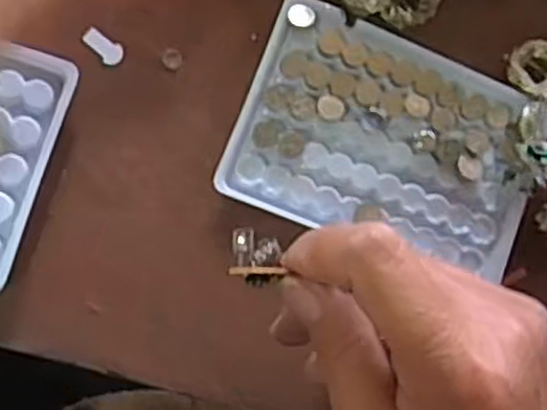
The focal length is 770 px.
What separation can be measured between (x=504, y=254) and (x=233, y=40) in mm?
148

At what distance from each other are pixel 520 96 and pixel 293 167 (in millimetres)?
106

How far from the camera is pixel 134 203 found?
1.042 feet

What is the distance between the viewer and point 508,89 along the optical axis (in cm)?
34.5

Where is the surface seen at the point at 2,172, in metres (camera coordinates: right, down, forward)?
(-0.106, -0.013, 0.300)

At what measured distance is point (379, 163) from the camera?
0.34 m

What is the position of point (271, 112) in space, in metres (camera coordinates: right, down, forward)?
(-0.001, -0.039, 0.327)

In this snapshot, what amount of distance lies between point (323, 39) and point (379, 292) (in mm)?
153

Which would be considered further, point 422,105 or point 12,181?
point 422,105

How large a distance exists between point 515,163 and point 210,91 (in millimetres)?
135

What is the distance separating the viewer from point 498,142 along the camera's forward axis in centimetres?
34.1

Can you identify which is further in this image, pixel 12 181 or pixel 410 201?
pixel 410 201

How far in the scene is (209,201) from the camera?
32.1 cm

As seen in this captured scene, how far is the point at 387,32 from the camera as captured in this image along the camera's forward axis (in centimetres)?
34.0

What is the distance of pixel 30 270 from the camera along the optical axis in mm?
306

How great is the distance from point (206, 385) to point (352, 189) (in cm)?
10.2

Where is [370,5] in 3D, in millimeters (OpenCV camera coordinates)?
(42, -86, 338)

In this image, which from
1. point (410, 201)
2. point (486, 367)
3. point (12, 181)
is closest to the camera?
point (486, 367)

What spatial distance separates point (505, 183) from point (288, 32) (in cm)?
11.5

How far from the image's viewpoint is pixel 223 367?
31.3 cm

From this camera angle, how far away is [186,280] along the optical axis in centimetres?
31.7

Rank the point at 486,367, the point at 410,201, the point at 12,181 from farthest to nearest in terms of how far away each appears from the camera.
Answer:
the point at 410,201
the point at 12,181
the point at 486,367

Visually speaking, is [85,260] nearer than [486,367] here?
No
